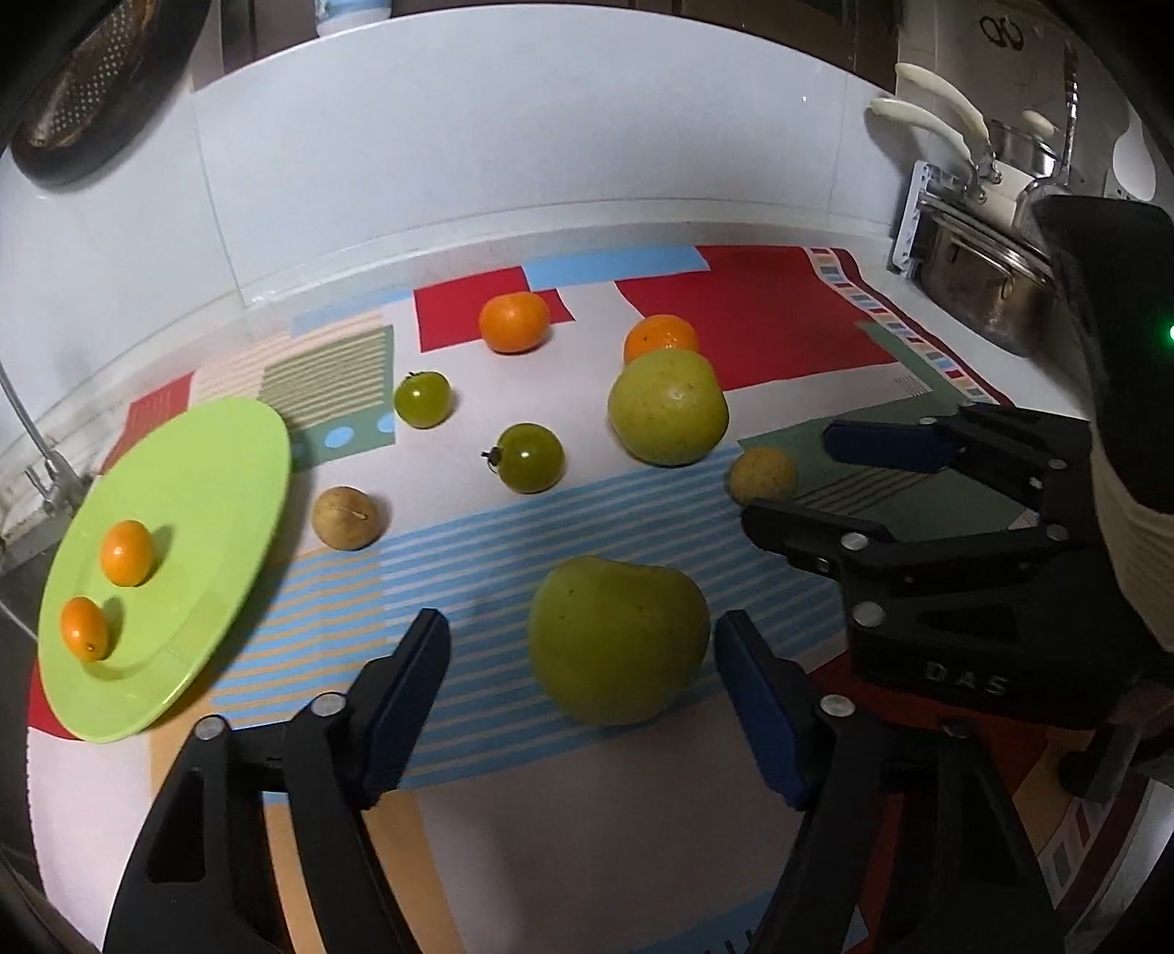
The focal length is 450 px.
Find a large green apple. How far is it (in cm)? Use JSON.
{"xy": [617, 634], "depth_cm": 10.0}
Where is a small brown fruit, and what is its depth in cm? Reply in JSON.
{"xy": [344, 518], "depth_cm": 15.6}
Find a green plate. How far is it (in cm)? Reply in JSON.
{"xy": [205, 481], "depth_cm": 18.9}
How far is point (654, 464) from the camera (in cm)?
19.8
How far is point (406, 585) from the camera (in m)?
0.158
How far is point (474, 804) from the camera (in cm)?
10.8
